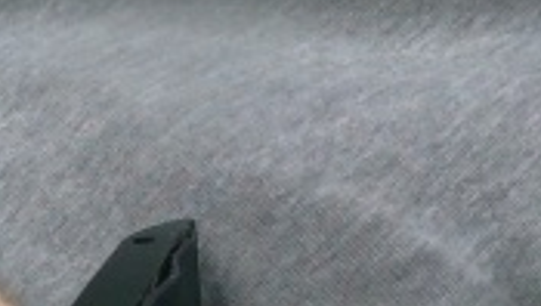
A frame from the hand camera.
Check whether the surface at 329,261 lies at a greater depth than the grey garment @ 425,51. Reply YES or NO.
NO
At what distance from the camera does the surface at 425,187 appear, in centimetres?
Depth: 10.1 cm.
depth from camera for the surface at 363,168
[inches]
Its depth is about 4.0 in.
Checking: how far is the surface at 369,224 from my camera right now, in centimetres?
Somewhere near 9.6 cm.
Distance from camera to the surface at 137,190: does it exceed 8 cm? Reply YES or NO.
YES
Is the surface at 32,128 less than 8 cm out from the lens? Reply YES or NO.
NO
